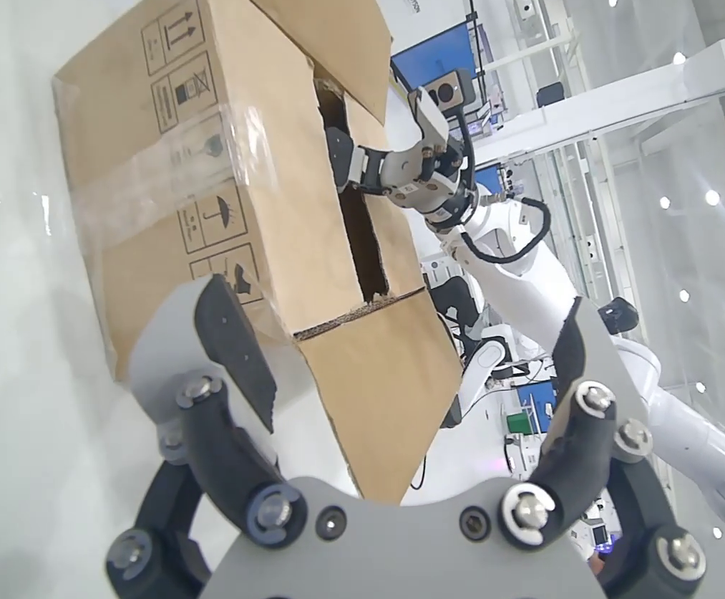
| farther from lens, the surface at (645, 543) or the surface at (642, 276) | the surface at (642, 276) |
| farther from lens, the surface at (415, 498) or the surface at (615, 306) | the surface at (415, 498) |
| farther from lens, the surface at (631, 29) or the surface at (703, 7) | the surface at (631, 29) |
